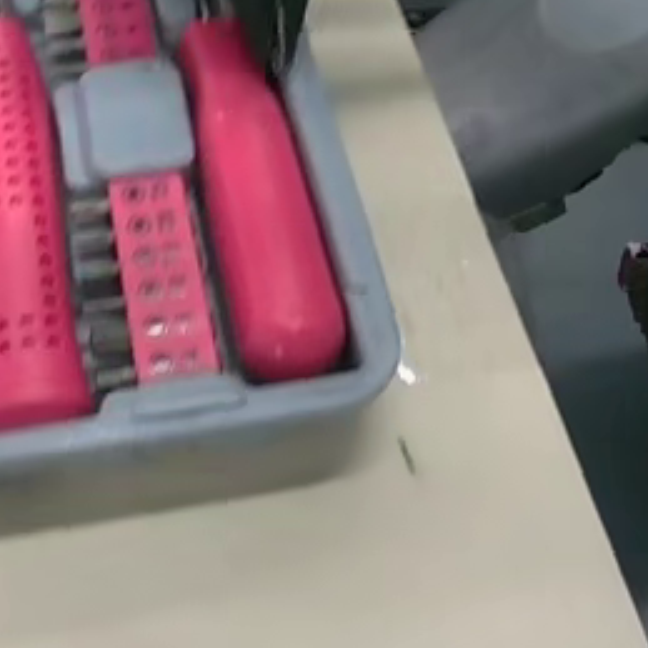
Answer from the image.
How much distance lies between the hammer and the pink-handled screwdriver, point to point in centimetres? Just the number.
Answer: 5.1
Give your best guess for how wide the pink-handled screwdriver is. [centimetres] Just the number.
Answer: 2.2
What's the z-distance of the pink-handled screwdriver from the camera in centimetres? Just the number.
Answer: 20.6
